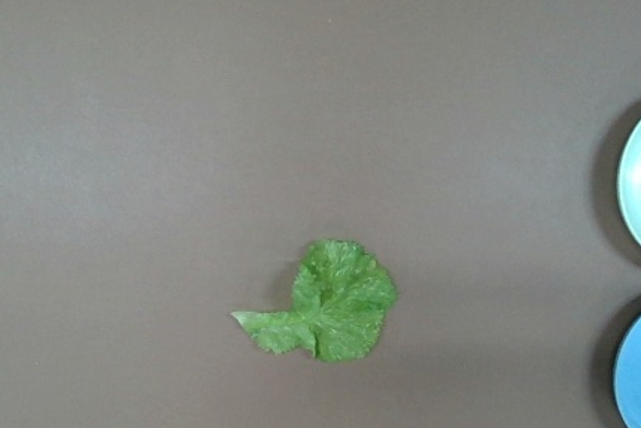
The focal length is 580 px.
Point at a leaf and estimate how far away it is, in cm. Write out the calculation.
Position in the image: (342, 291)
Edge pixels: (278, 352), (379, 264)
Apparent span = √((379 - 278)² + (352 - 264)²) = 134 px
Real span ≈ 14.2 cm
Distance from the camera = focal length · real span / apparent span = 580 · 14.2 / 134 = 61.5 cm
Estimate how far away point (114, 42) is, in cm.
58.2
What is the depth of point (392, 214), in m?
0.61
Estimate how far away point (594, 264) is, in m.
0.62
